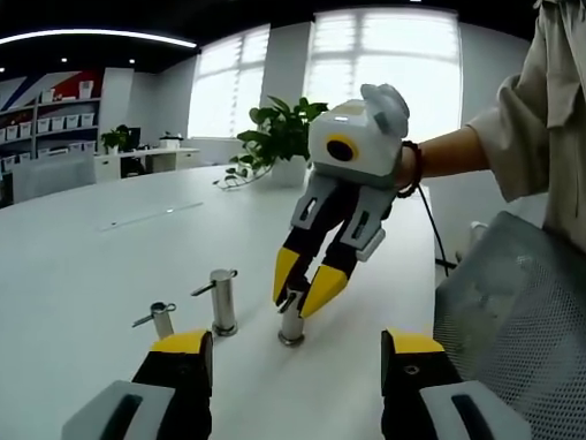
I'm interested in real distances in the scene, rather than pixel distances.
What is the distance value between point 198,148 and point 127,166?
124.8 cm

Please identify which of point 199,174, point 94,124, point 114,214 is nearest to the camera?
point 114,214

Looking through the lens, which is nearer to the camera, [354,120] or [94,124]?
[354,120]

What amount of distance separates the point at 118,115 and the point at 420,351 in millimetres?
5802

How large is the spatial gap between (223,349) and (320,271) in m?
0.115

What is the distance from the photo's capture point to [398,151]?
0.189 meters

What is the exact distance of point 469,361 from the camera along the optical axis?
6.72 inches

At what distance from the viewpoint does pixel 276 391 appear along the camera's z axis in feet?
0.518

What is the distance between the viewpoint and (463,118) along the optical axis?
1755 millimetres

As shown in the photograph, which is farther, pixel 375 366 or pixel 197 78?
pixel 197 78

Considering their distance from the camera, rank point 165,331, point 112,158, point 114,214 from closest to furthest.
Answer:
point 165,331, point 114,214, point 112,158

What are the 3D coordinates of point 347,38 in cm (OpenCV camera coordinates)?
(61.4, -207.2, 216.4)

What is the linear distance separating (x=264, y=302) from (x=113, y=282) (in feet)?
0.675

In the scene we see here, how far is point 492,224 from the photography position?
0.268 m

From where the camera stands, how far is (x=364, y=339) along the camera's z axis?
0.223 meters

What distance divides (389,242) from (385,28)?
2.684 m

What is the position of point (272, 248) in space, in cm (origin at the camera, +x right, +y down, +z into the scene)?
(-3.5, 4.8, 41.3)

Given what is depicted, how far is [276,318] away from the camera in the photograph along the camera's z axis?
9.69 inches

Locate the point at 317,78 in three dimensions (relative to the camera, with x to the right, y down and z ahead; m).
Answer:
(0.280, -1.641, 2.486)

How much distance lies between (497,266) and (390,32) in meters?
2.777

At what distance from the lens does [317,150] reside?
0.199 m

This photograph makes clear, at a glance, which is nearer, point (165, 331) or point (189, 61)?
point (165, 331)

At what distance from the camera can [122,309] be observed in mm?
211
